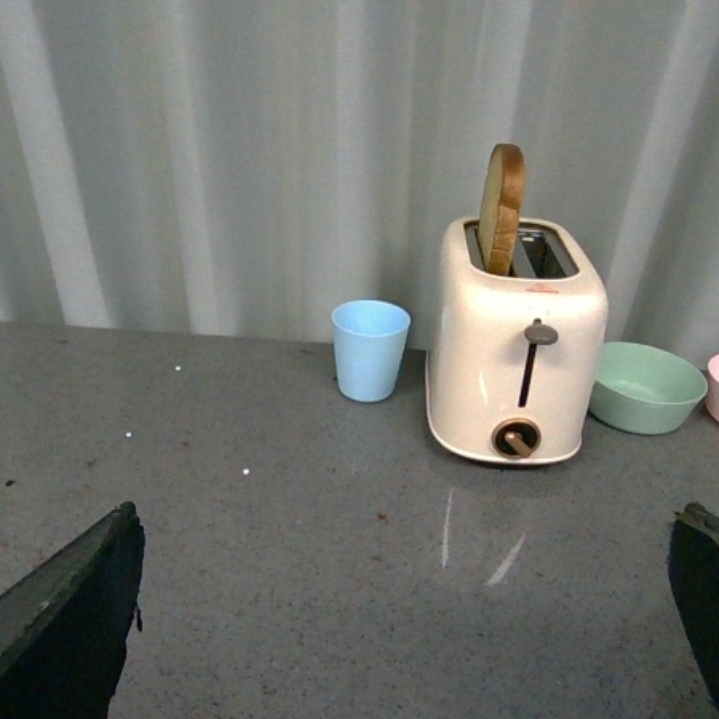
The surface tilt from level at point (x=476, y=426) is 90°.
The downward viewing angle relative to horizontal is 29°.
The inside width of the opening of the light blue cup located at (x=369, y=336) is 71 mm.
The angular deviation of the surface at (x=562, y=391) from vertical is 1°.
